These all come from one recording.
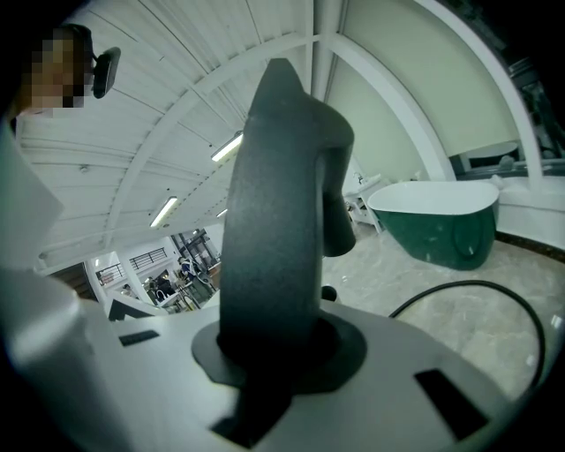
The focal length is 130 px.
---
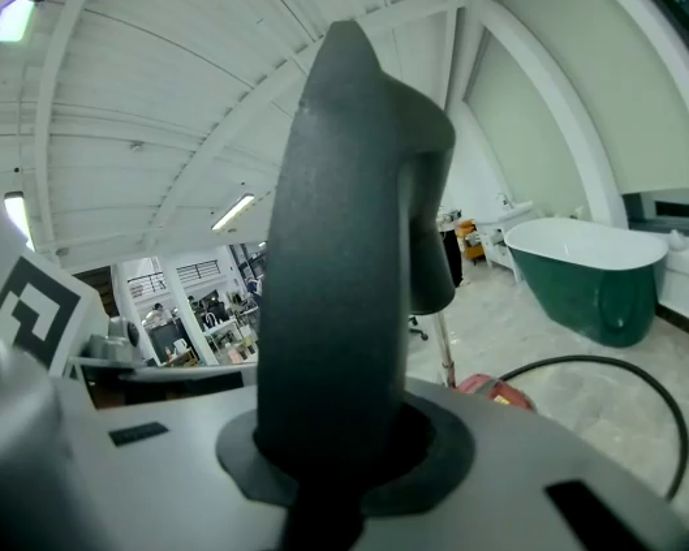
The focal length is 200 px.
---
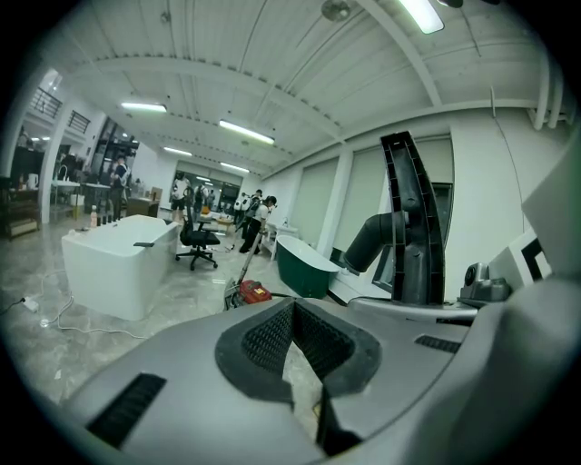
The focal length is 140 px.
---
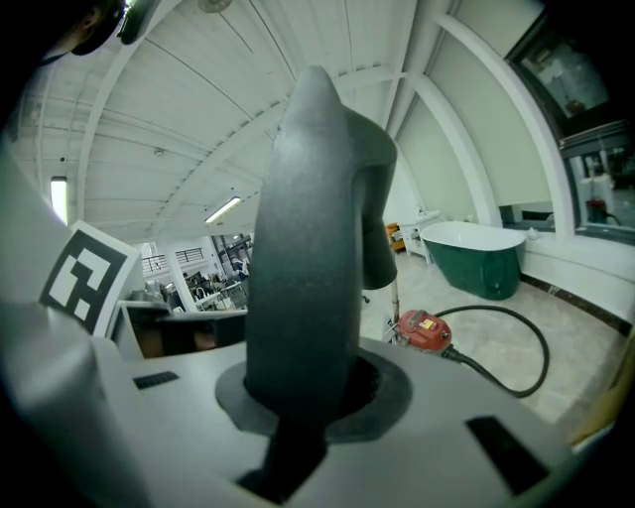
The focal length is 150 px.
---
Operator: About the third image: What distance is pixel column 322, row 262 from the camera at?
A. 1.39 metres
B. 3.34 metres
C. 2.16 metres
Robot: C.
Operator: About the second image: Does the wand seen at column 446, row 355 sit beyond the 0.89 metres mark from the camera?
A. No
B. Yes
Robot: A.
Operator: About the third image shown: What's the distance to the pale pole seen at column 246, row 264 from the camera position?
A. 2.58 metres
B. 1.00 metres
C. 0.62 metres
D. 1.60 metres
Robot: B.
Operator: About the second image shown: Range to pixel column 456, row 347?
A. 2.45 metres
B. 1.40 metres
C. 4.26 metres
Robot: B.
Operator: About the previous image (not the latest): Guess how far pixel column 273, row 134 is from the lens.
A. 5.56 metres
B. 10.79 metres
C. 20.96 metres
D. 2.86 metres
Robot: D.
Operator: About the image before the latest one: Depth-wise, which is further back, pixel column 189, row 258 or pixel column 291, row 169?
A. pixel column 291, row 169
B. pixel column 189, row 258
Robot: A.
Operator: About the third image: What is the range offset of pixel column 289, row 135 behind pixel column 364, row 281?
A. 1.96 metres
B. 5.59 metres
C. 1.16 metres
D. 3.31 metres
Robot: C.
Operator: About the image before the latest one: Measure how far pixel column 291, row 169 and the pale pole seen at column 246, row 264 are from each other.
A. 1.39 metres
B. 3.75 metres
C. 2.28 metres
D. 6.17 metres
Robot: B.
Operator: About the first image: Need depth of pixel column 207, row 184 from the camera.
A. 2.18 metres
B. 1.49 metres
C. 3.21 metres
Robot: C.
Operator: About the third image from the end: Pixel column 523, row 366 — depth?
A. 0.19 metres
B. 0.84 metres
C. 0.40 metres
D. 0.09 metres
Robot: B.
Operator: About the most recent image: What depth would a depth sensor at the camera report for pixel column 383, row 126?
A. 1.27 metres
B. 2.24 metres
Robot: B.
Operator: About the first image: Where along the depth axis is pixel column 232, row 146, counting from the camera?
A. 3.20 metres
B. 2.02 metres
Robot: B.
